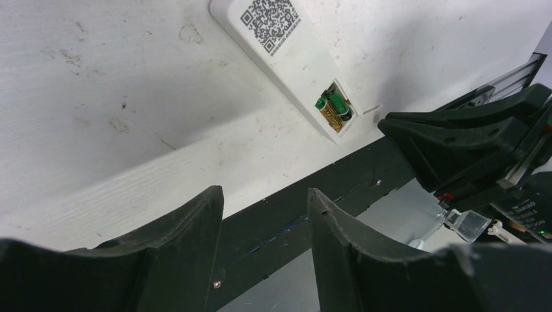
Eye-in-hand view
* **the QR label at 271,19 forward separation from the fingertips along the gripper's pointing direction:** 6.1 cm.
